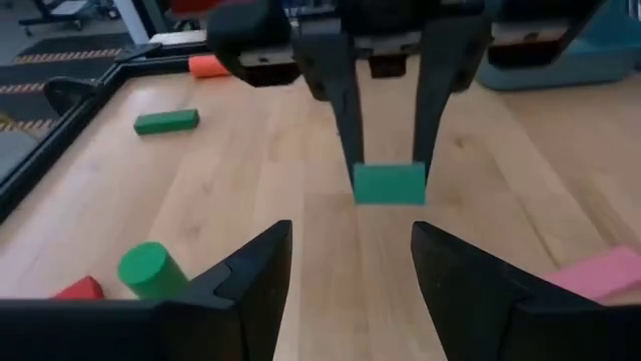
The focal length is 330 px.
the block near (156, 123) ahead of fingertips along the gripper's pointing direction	30.2 centimetres
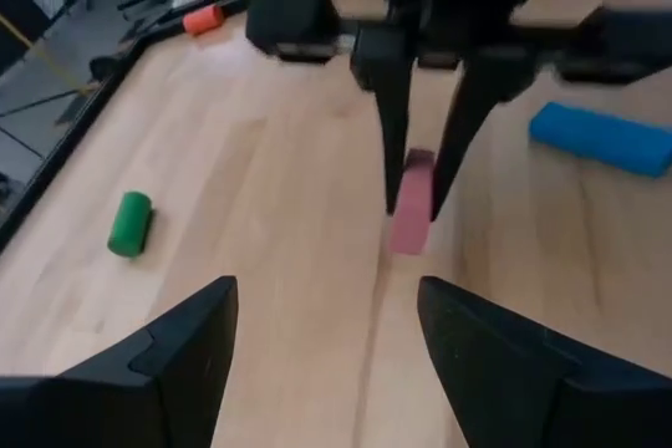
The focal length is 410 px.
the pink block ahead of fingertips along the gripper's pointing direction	7.7 centimetres
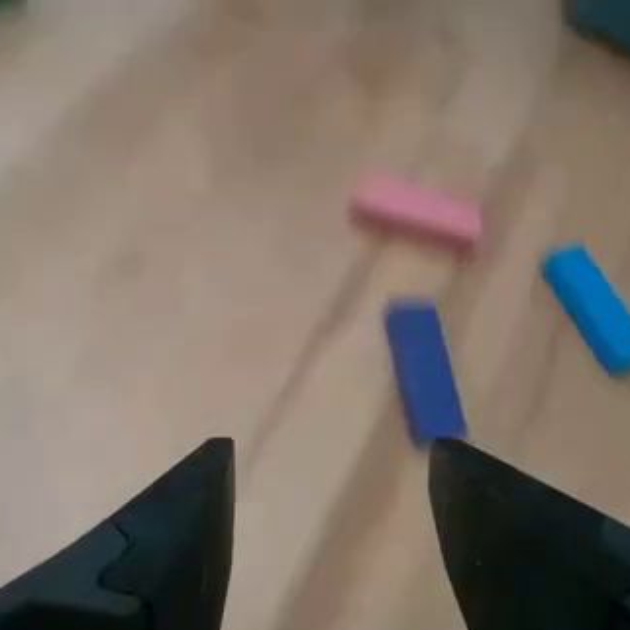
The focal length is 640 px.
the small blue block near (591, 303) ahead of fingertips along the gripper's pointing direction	25.4 centimetres
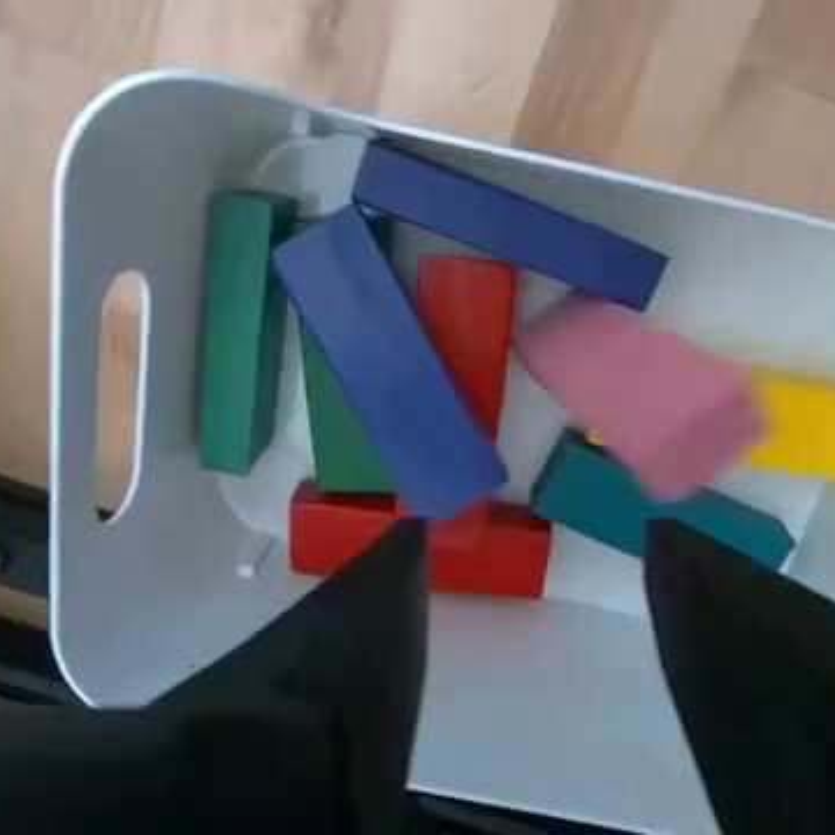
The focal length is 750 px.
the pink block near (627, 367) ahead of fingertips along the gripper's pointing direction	6.8 centimetres
